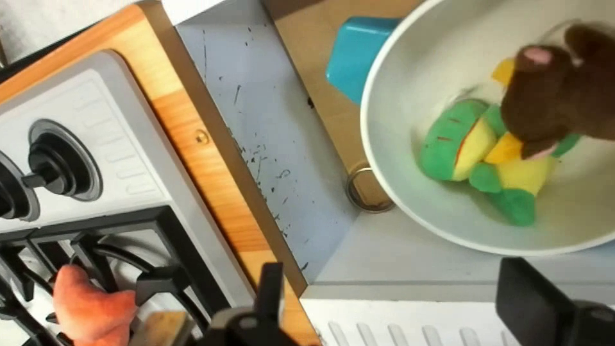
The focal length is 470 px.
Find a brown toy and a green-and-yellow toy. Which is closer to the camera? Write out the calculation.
Brown toy: pixel (601, 84), depth: about 17.8 cm
Green-and-yellow toy: pixel (466, 144), depth: about 22.6 cm
Compare the depths: 17.8 < 22.6
Closer: brown toy
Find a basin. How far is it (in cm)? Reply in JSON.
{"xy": [264, 137], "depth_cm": 25.2}
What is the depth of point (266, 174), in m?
0.25
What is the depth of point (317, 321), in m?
0.27
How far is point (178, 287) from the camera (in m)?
0.24
